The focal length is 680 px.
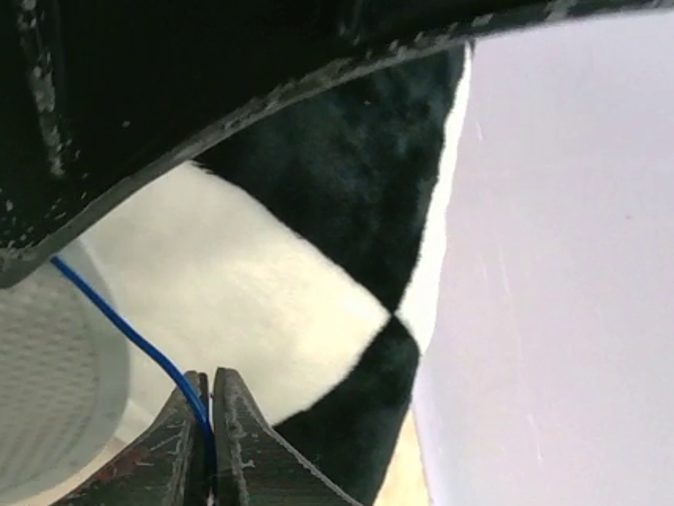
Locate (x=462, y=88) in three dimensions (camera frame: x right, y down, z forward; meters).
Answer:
(0.053, -0.071, 0.310)

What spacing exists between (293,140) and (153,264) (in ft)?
0.187

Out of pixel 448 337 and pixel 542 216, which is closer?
pixel 542 216

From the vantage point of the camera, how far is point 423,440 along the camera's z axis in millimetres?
639

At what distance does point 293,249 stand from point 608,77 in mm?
430

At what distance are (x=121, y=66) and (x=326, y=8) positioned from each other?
0.028 meters

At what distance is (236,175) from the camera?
0.200m

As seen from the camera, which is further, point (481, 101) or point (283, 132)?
point (481, 101)

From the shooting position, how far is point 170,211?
19.2cm

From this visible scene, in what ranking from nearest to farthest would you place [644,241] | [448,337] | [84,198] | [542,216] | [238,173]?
[84,198] < [238,173] < [644,241] < [542,216] < [448,337]

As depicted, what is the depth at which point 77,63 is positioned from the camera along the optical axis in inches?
3.47

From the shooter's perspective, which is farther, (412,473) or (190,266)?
(412,473)

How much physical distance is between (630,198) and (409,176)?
362mm

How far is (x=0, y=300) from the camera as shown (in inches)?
5.55

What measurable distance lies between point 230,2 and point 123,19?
1.4cm

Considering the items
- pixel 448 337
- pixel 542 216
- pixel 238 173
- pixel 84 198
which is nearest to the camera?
pixel 84 198

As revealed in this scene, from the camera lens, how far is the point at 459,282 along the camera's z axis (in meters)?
0.627

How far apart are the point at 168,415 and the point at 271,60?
6.1 cm

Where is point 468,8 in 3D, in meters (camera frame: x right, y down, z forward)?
(0.014, -0.027, 0.081)

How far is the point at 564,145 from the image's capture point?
0.580 m

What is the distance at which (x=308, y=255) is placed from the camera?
22.0 centimetres

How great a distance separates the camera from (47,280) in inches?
5.36

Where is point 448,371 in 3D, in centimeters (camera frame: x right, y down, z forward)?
(9.9, 10.8, 63.2)
